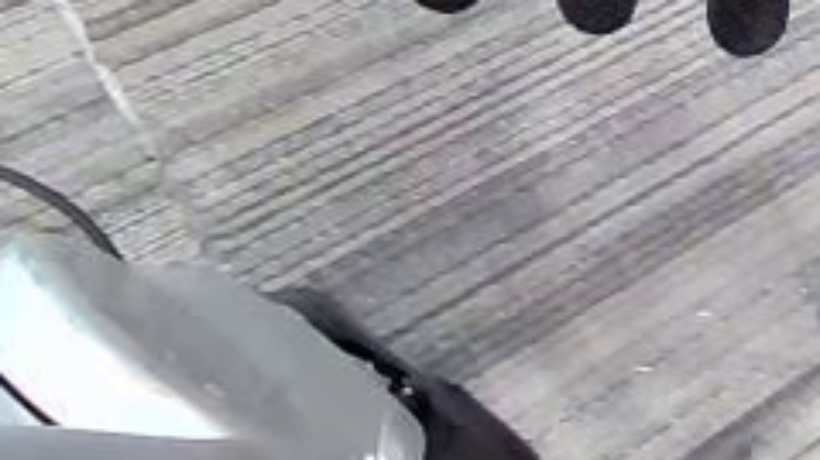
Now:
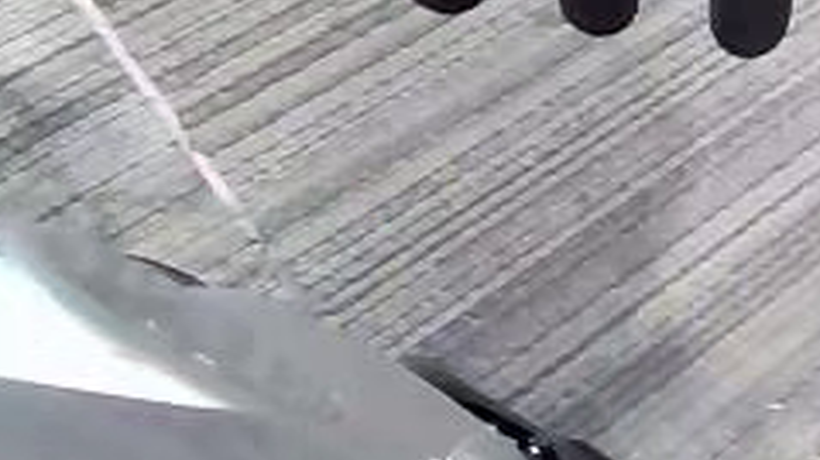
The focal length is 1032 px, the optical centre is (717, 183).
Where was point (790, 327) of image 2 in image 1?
[667, 297]
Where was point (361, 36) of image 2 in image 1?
out of view
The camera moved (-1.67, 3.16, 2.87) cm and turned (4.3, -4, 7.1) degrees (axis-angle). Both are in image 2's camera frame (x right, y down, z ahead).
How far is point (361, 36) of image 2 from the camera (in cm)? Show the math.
Match in image 1: out of view, so can't triangulate
Estimated depth ≈ 53.7 cm
